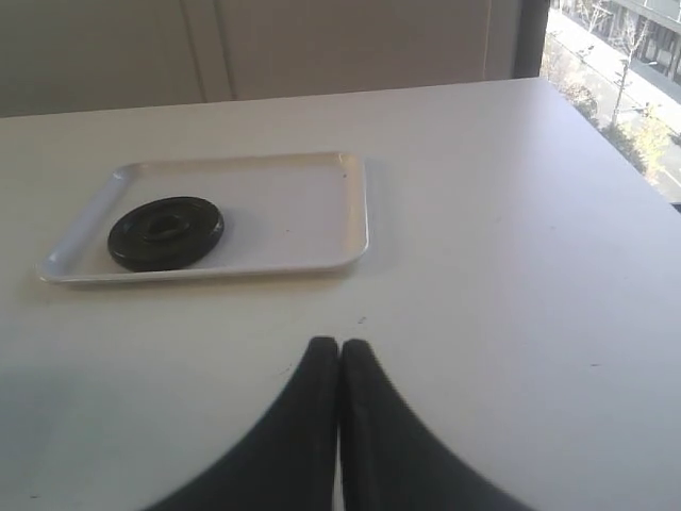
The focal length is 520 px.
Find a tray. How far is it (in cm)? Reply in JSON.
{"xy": [287, 208], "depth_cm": 47.4}
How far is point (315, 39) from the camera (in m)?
0.790
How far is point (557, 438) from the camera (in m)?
0.269
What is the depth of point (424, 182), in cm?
49.0
